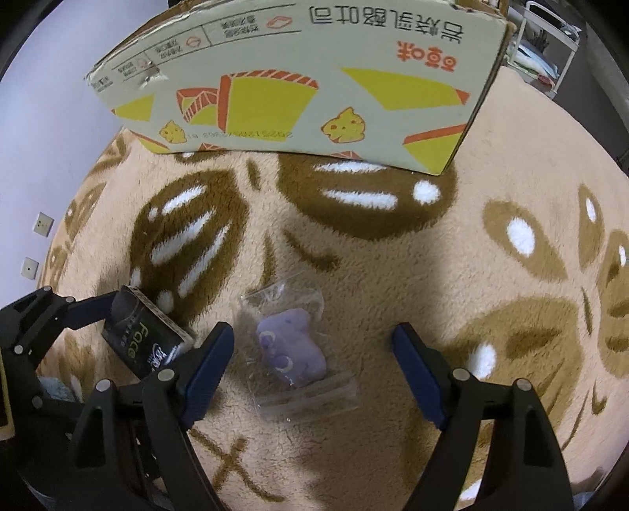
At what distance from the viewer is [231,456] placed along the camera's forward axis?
0.110 m

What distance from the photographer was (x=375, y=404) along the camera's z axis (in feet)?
0.359

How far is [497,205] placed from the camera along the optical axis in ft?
0.410

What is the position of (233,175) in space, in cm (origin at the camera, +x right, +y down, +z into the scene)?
(-5.6, -6.0, 15.8)

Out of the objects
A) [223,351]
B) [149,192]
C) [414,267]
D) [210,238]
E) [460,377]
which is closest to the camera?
[460,377]

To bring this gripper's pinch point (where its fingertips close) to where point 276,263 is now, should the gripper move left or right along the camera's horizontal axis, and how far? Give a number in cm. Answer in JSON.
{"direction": "left", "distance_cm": 2.3}

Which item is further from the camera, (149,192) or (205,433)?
(149,192)

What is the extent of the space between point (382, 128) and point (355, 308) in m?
0.097

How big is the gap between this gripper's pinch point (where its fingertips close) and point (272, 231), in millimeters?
62

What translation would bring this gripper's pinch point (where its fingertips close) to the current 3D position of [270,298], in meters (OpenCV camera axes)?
(-0.025, -0.015, 0.005)

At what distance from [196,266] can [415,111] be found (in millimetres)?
156

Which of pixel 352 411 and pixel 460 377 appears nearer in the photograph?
pixel 460 377

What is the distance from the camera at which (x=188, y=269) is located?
0.482 feet

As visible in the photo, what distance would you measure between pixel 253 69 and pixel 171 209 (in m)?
0.121

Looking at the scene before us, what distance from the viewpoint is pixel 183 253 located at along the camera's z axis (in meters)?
0.150

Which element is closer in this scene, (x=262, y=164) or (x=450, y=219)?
(x=450, y=219)

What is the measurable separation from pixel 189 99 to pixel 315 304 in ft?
0.467

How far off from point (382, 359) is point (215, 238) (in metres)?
0.124

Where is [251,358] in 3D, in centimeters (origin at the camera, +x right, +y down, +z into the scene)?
(-3.5, 5.5, 12.6)

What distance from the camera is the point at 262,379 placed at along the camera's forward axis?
0.398ft

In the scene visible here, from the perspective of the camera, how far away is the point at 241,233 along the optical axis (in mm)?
147

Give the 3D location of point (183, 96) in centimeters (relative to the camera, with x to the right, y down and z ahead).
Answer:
(-7.7, -9.8, 10.4)

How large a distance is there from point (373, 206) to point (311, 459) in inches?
6.06

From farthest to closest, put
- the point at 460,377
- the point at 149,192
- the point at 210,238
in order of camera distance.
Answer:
the point at 149,192 → the point at 210,238 → the point at 460,377

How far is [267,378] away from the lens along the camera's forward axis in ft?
0.396

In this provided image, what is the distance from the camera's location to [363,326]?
12.1 cm

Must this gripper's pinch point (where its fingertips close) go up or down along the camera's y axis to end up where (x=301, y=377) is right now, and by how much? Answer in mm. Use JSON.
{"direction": "down", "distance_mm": 21}
